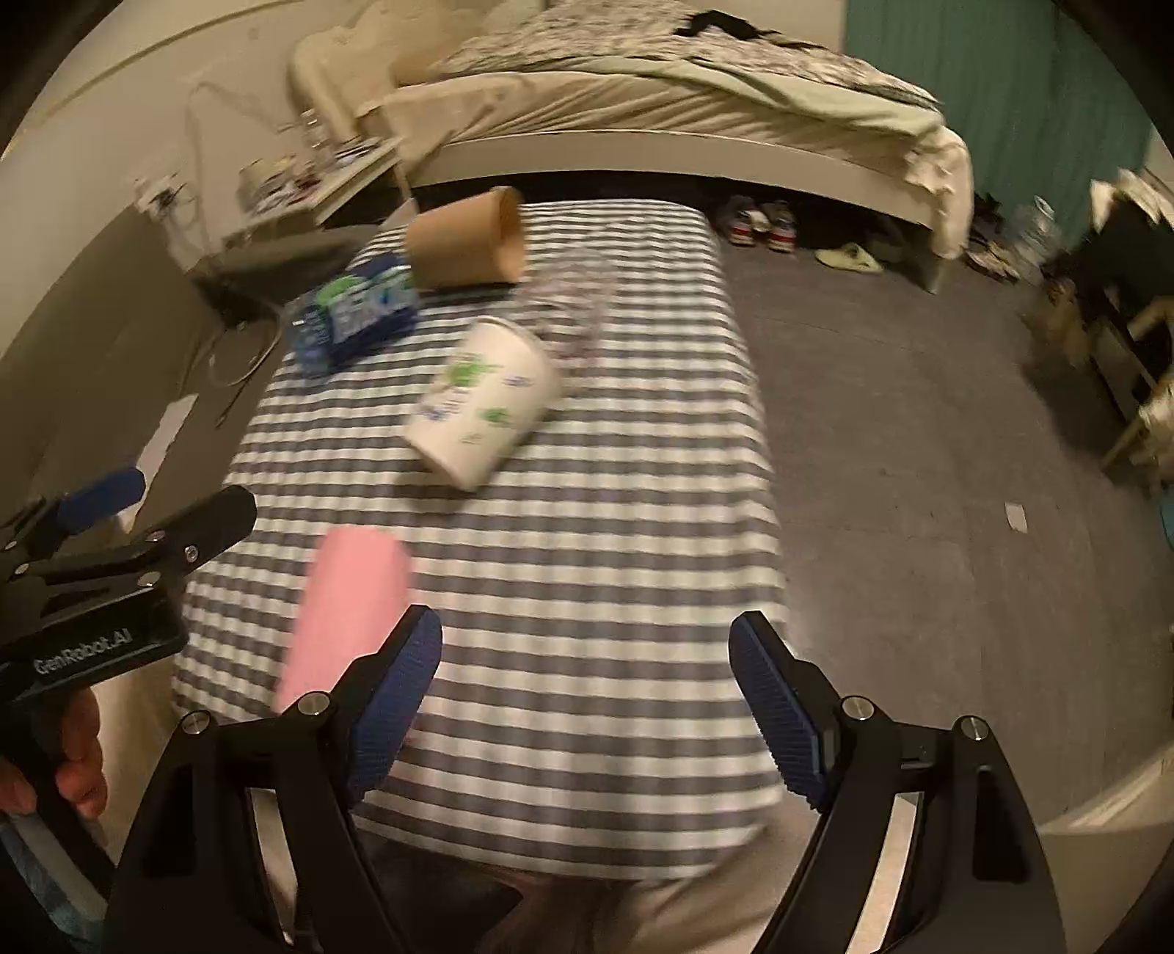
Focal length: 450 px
The brown paper cup at 470,240 is how far from the white paper cup at 499,382, in millimetres? Roughly is fine. Answer in JSON. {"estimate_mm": 167}
What's the depth of the white paper cup at 499,382 in this frame, in millimetres? Roughly is fine. Answer in JSON. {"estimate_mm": 229}
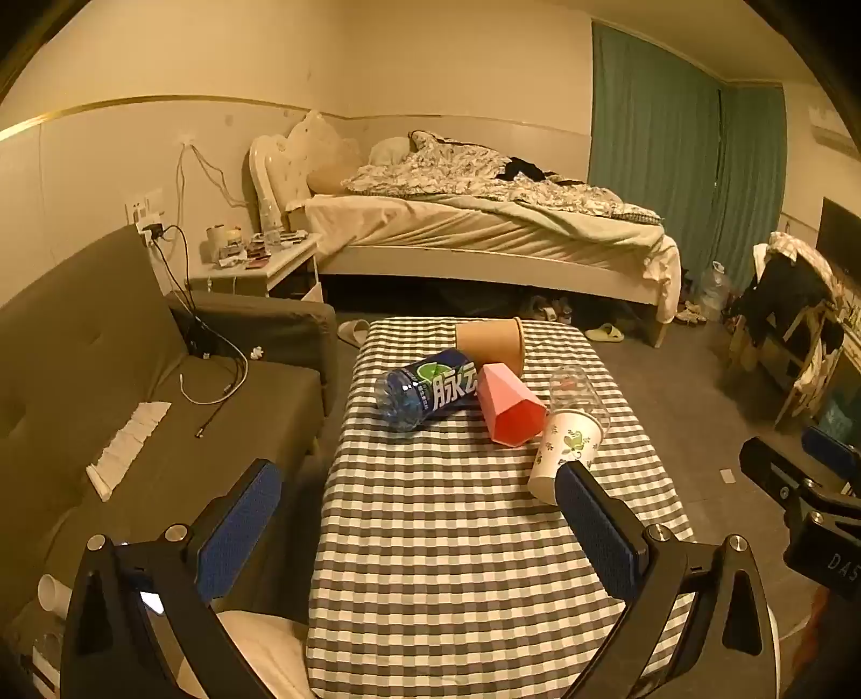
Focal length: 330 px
The blue bottle at 425,386 is how far from the white paper cup at 572,435, in millimetres? Roughly is fine. Answer in JSON. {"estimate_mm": 163}
What's the depth of the brown paper cup at 485,341 in this frame, in millimetres? Roughly is fine. Answer in JSON. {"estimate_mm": 422}
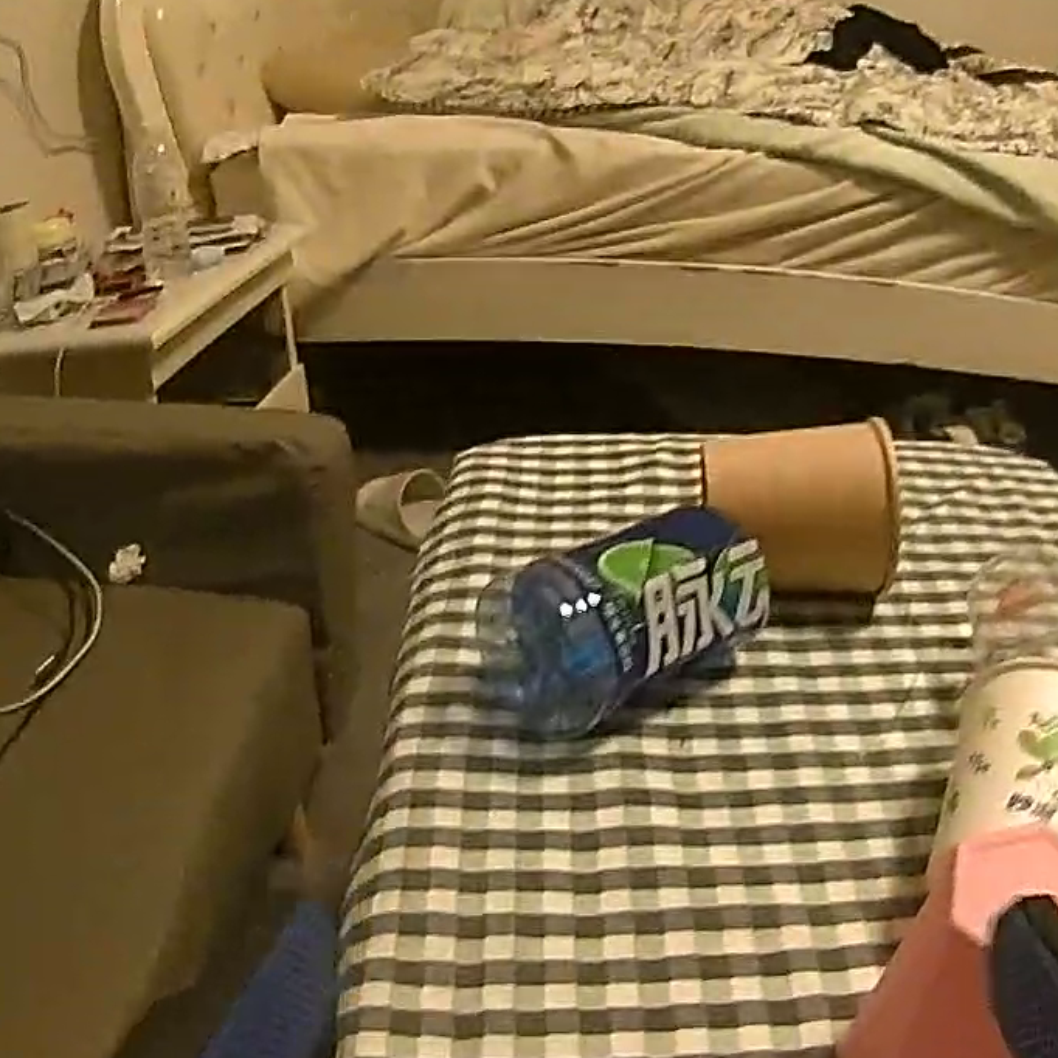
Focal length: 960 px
The brown paper cup at 818,492 is how far from the blue bottle at 619,618, in millimetres? Roughly is fine. Answer in JSON. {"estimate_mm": 126}
What's the depth of the blue bottle at 619,618 in this frame, in millimetres? Roughly is fine. Answer in JSON. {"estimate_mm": 361}
